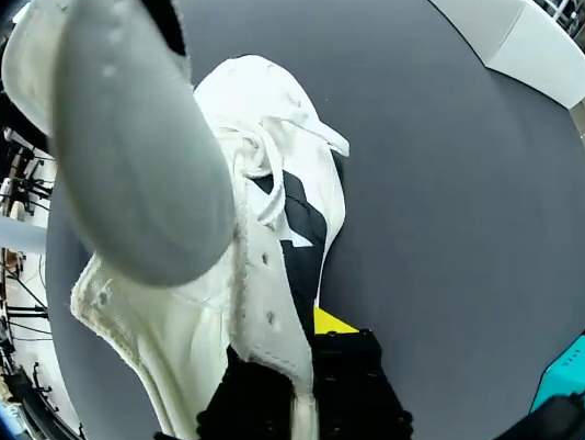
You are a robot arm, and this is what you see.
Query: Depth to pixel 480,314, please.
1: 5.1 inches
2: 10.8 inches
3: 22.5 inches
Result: 1: 5.1 inches
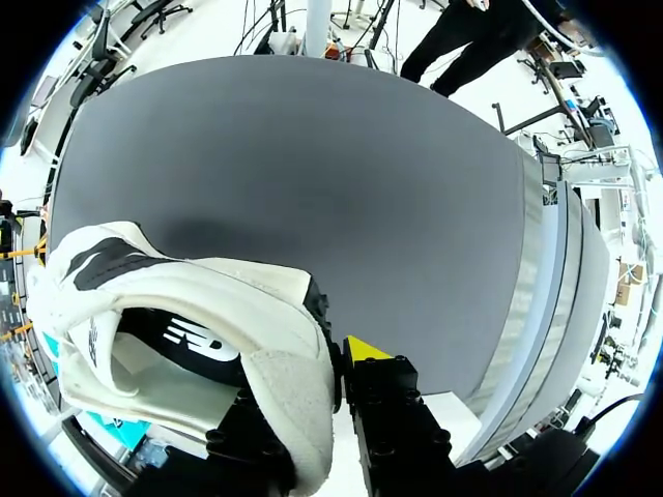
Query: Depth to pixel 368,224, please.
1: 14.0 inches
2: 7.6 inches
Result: 1: 14.0 inches
